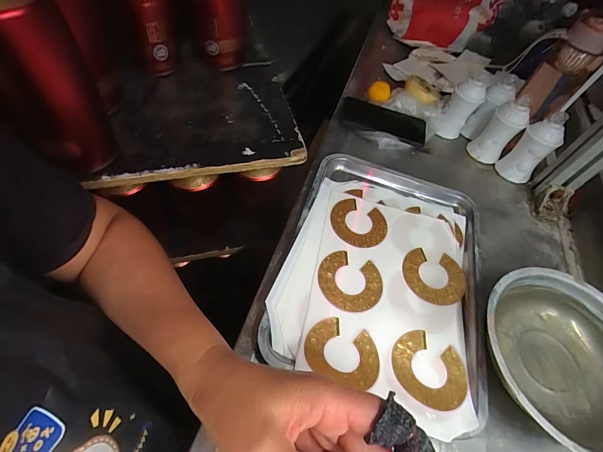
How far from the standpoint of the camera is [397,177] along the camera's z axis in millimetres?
529

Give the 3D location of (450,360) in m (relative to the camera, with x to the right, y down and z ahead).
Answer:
(0.172, 0.156, 0.373)

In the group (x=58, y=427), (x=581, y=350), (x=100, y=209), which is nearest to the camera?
(x=58, y=427)

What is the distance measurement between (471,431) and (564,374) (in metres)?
0.158

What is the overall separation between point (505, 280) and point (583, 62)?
39.7 centimetres

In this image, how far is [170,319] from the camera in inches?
8.96

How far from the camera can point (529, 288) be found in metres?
0.419

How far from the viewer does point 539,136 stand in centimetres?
52.8

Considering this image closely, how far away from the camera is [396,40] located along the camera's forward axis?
2.743ft

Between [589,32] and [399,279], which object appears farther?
[589,32]

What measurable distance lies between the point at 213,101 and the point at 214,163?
0.123 metres

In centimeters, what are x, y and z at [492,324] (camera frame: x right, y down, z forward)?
(20.9, 10.8, 35.7)

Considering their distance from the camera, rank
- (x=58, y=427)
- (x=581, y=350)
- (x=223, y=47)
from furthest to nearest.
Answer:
(x=223, y=47), (x=581, y=350), (x=58, y=427)

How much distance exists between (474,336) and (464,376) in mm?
52

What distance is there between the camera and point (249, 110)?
1.521 ft

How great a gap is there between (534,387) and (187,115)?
0.556 meters

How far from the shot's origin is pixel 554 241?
1.724ft

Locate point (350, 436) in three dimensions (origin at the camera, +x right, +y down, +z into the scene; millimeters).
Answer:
(29, 127, 190)

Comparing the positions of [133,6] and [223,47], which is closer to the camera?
[133,6]

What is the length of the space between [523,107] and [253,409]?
2.032 feet

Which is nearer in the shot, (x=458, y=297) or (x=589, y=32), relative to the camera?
(x=458, y=297)

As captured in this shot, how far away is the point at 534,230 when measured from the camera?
1.753ft

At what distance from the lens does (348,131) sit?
58.8cm
